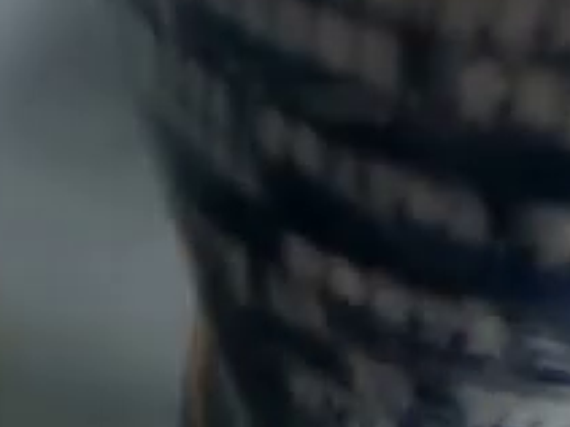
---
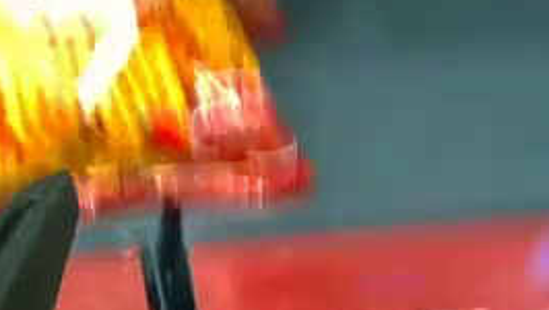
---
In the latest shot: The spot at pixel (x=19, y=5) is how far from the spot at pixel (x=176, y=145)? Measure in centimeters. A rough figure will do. 6
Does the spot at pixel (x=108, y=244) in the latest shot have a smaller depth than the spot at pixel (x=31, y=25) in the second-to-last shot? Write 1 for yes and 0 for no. 1
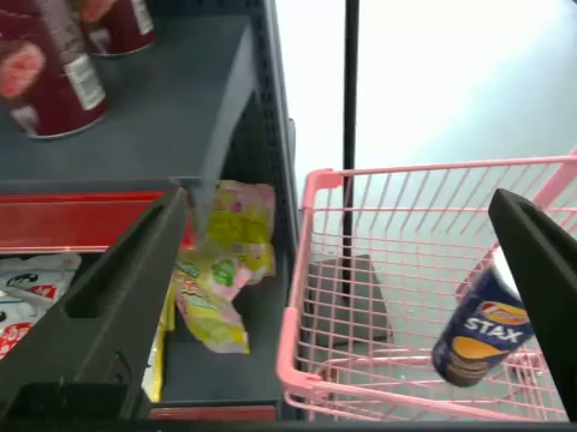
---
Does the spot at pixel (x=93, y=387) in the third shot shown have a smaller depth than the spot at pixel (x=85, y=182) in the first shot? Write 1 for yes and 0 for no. 1
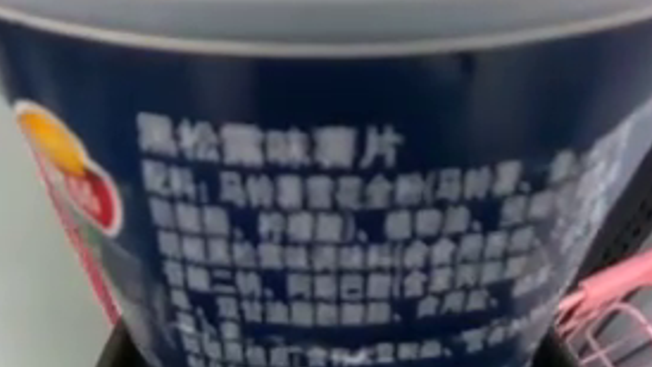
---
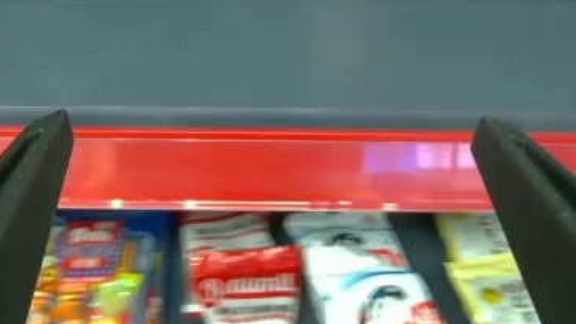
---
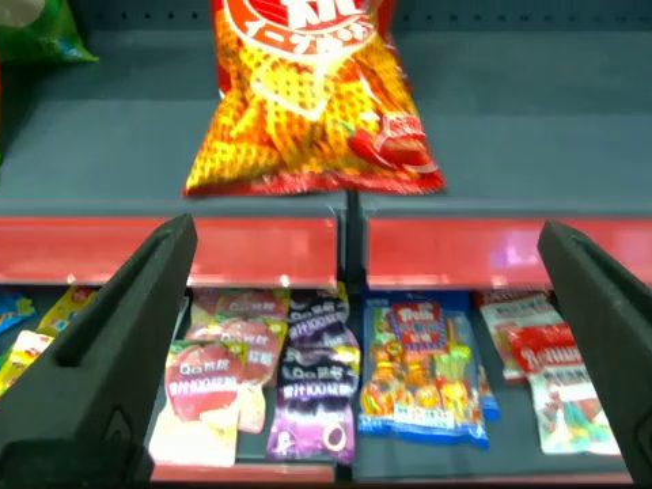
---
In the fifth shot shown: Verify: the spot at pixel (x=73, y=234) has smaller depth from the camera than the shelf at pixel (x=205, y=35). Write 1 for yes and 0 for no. 0
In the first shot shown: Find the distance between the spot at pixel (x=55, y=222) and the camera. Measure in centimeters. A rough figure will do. 24
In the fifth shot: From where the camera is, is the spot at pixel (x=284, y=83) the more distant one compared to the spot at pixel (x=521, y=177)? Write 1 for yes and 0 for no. 1
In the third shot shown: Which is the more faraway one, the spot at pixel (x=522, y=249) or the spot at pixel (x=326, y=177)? spot at pixel (x=326, y=177)
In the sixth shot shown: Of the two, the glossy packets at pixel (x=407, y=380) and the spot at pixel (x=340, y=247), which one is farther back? glossy packets at pixel (x=407, y=380)
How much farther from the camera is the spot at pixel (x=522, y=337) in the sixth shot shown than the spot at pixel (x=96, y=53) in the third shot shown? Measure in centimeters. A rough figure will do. 17
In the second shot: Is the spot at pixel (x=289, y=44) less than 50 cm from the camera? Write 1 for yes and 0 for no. 1
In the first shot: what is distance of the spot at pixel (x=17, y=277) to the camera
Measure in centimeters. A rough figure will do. 23
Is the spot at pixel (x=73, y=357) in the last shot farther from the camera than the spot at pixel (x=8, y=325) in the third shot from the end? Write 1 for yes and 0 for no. 0
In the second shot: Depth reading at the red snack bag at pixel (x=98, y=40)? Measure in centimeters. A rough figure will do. 21
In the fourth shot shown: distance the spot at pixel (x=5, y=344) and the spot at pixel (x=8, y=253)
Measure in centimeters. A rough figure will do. 16
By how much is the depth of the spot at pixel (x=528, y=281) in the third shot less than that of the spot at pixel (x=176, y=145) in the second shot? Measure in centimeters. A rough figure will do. 12
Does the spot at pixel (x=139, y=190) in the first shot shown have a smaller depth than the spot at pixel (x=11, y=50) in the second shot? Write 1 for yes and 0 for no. 0
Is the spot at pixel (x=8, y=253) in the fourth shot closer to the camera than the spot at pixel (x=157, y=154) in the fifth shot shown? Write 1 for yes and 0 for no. 0
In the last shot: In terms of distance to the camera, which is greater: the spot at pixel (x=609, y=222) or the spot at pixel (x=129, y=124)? spot at pixel (x=129, y=124)
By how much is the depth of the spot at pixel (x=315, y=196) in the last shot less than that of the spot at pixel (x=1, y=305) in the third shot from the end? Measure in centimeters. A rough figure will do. 96
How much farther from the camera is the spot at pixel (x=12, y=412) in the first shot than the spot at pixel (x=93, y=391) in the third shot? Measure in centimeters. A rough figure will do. 14
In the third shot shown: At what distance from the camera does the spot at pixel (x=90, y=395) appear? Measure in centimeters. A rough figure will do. 6
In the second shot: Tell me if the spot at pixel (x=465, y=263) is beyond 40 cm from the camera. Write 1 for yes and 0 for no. 0
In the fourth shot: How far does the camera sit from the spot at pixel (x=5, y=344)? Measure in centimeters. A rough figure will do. 116
